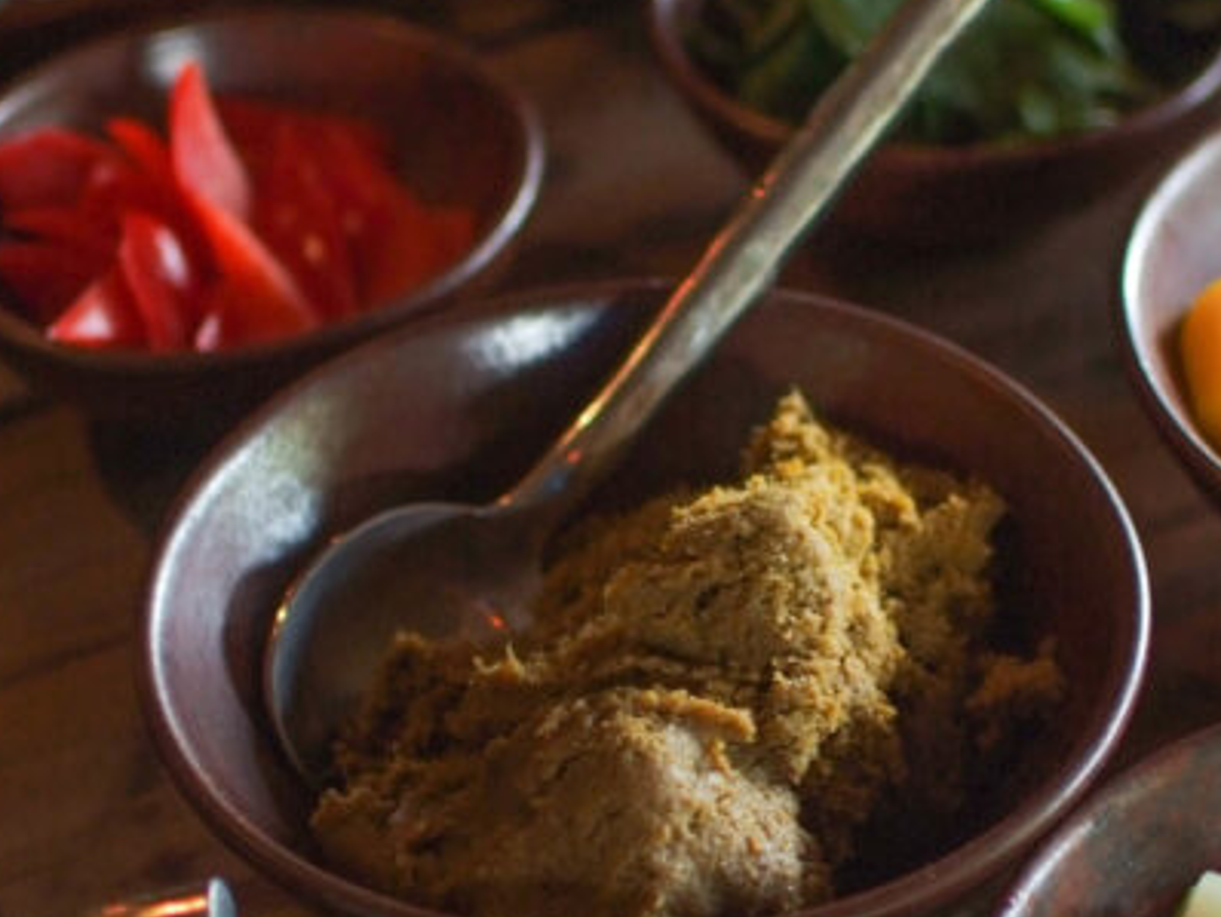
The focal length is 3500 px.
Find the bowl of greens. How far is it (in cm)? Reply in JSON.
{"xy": [1013, 65], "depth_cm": 65.6}
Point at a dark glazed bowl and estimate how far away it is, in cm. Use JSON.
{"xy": [473, 452], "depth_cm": 58.4}
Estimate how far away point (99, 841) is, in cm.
57.4
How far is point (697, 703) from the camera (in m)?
0.515
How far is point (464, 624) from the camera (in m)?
0.565
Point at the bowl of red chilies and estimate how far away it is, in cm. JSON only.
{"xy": [228, 200], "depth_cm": 65.4}
